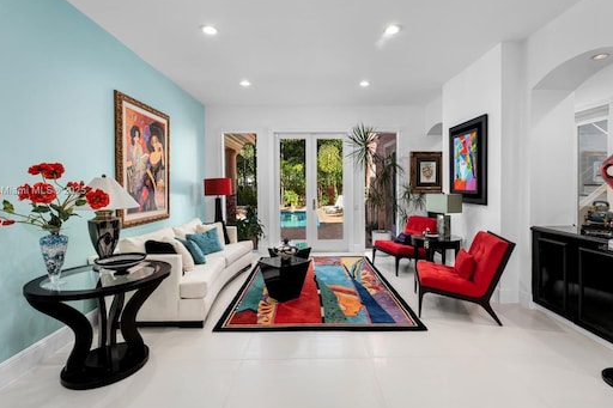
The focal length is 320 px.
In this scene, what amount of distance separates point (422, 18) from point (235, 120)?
4120 mm

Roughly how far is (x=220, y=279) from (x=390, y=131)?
4184mm

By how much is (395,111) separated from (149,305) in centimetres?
520

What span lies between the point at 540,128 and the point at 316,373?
10.7 ft

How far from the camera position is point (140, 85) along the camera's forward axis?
394 cm

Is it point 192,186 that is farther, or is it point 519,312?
point 192,186

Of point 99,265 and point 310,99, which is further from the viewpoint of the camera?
point 310,99

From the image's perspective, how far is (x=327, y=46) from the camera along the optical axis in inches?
137

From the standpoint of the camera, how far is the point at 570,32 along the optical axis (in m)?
2.73

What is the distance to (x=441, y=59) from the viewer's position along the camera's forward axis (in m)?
3.84

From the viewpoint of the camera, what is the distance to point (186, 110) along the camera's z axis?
17.5 ft

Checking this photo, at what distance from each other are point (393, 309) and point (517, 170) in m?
2.03

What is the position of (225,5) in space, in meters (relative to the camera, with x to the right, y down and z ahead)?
(-0.68, -1.69, 2.69)

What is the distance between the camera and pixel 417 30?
3105 mm

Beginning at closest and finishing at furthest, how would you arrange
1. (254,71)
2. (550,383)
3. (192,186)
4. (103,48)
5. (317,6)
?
(550,383)
(317,6)
(103,48)
(254,71)
(192,186)

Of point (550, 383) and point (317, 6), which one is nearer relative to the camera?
point (550, 383)

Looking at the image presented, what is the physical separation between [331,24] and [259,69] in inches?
58.2

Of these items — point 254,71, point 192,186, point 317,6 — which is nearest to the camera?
point 317,6

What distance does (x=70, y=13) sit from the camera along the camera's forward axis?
2.75 m

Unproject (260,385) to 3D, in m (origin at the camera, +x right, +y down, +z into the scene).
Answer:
(-0.31, 1.23, 2.25)

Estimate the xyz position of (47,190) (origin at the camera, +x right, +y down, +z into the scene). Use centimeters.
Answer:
(-170, -9, 217)

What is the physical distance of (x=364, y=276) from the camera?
4627 millimetres

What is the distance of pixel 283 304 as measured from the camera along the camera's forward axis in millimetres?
3638
